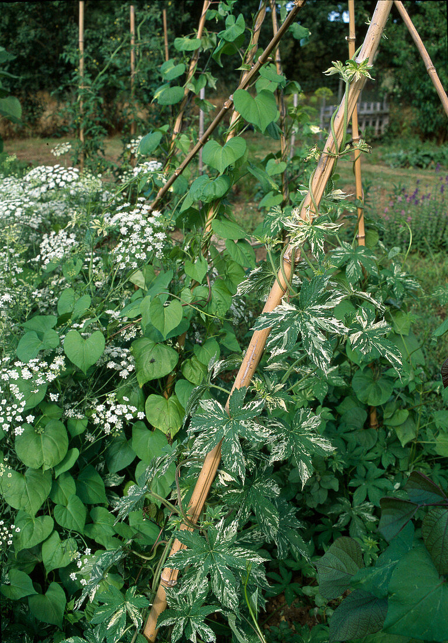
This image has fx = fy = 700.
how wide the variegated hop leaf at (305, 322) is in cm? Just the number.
15.1

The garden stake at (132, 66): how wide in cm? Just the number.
2.1

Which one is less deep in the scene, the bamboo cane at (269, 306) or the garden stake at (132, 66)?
bamboo cane

